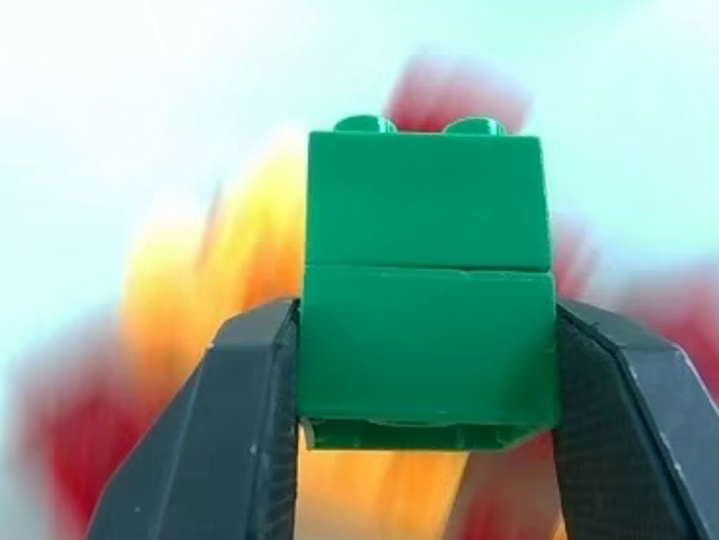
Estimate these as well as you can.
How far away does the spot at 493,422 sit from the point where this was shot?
I'd say 89 mm.
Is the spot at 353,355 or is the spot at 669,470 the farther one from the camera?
That's the spot at 353,355.
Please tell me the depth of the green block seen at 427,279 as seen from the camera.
That's 94 mm.
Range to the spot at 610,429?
Depth: 72 mm.
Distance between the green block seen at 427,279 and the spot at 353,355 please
Estimated: 13 mm.
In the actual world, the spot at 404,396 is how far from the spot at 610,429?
Just about 26 mm.
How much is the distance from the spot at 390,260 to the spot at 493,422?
It's about 23 mm.
